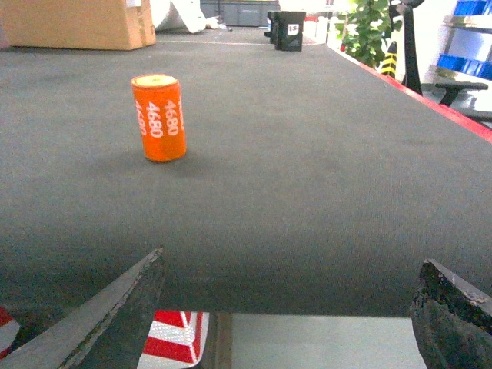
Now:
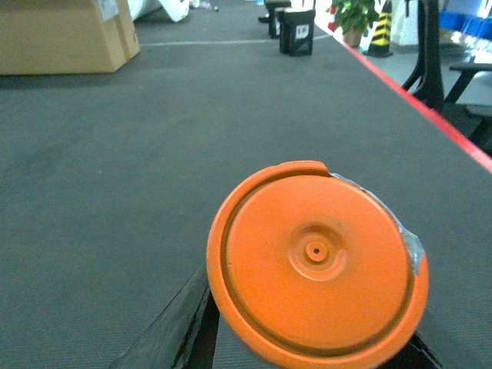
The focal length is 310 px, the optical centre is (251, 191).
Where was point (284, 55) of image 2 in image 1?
[277, 50]
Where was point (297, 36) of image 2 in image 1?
[289, 33]
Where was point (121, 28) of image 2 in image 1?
[141, 18]
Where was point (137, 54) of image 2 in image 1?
[153, 44]
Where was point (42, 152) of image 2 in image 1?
[61, 76]
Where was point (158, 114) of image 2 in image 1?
[159, 67]
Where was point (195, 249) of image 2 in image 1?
hidden
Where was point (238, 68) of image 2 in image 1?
[235, 53]
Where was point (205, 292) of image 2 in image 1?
on the gripper
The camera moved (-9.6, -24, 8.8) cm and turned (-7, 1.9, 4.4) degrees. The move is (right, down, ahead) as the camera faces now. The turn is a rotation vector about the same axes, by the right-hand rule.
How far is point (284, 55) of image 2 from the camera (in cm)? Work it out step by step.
In image 1: (277, 50)
Lens distortion: small
Corrected for the turn = (277, 50) rotated by (7, -1.9, -4.4) degrees = (255, 0)
Disparity in y = 0 - 55 = -55 px
Pixels from centre = 0 - 191 = -191 px
Depth = (focal length * move down - pixels from centre * move ahead) / disparity = (310 * (-24) - (-191) * 8.8) / (-55) = (-7440 - (-1680.8)) / (-55) = -5759.2 / (-55) = 104.7 cm
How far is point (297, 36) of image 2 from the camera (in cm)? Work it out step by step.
In image 1: (289, 33)
Lens distortion: small
Corrected for the turn = (289, 33) rotated by (7, -1.9, -4.4) degrees = (266, -20)
Disparity in y = -20 - 36 = -56 px
Pixels from centre = -20 - 191 = -211 px
Depth = (focal length * move down - pixels from centre * move ahead) / disparity = (310 * (-24) - (-211) * 8.8) / (-56) = (-7440 - (-1856.8)) / (-56) = -5583.2 / (-56) = 99.7 cm
